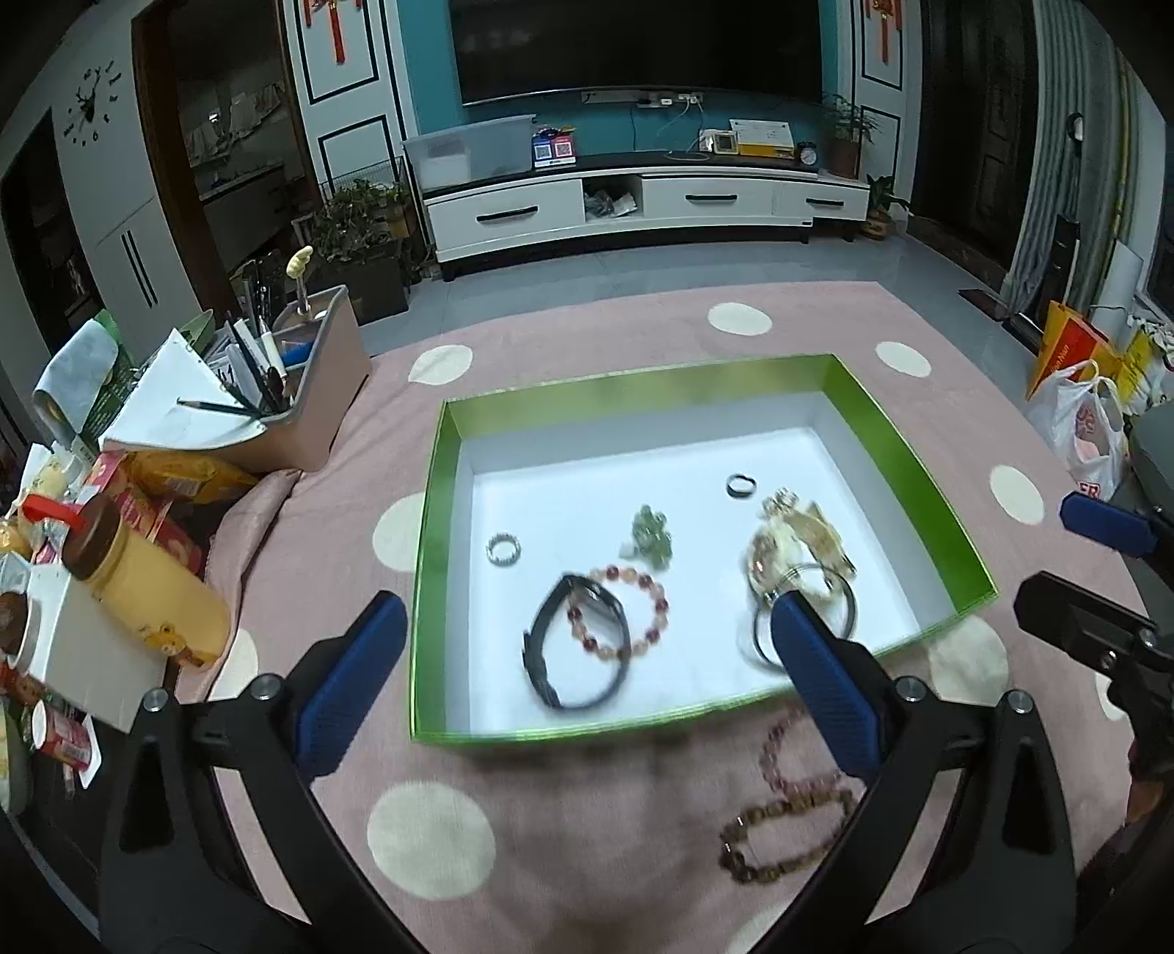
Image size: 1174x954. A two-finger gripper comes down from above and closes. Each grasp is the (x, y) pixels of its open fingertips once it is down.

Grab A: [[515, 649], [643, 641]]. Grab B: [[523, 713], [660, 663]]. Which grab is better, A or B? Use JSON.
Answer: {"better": "A", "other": "blocked"}

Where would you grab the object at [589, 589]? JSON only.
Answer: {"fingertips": [[526, 607], [639, 677]]}

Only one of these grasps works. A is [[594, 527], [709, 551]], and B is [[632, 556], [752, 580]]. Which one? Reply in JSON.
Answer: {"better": "A", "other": "blocked"}

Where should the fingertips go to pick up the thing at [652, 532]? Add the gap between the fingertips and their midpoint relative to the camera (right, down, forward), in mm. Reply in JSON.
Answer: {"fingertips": [[615, 538], [688, 542]], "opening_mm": 45, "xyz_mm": [40, 46, 273]}

